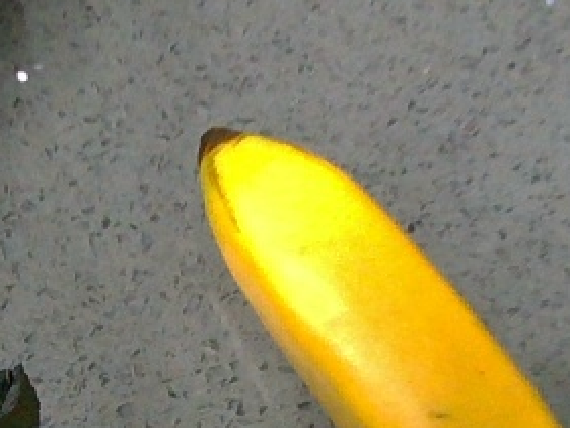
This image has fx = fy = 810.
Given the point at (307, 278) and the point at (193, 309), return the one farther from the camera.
The point at (193, 309).

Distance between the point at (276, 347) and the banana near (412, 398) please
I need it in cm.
4.5 centimetres.

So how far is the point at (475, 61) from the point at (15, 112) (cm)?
12.4 centimetres.

